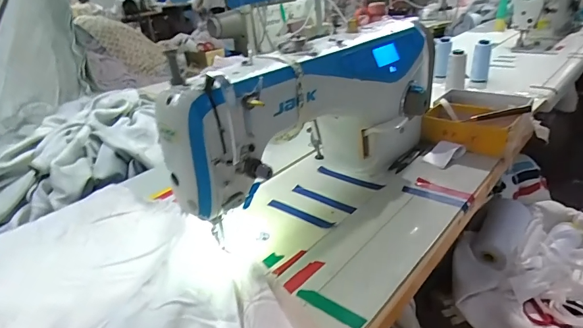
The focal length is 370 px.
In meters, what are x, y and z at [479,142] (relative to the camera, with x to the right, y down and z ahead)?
(0.319, -0.036, 0.635)

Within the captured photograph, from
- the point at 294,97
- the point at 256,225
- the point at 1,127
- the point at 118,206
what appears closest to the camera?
the point at 294,97

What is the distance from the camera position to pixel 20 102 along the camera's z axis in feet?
4.00

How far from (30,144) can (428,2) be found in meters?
2.12

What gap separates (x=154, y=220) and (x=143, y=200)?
7.4 centimetres

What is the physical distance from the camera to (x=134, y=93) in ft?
3.31

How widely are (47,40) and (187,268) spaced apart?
126.9 centimetres

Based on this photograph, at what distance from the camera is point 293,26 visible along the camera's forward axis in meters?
1.71

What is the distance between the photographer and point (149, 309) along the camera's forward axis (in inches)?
15.64

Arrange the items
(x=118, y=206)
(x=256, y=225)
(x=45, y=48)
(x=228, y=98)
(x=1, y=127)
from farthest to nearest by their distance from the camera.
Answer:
(x=45, y=48) → (x=1, y=127) → (x=118, y=206) → (x=256, y=225) → (x=228, y=98)

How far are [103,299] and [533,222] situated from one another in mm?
842

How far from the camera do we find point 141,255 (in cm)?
48.9

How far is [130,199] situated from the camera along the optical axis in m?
0.63

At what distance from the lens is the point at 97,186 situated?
2.531ft

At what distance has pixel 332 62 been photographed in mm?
485

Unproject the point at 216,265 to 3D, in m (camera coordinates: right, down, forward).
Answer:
(-0.092, 0.124, 0.459)

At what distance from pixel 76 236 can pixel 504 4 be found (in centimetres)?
188.0

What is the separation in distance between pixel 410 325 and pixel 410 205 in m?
0.22

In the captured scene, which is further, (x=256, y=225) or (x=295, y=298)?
(x=256, y=225)

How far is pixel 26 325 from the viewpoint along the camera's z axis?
39.8 cm

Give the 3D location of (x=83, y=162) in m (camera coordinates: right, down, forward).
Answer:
(-0.438, -0.003, 0.786)

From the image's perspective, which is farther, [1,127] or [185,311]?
[1,127]

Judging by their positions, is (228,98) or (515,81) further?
(515,81)
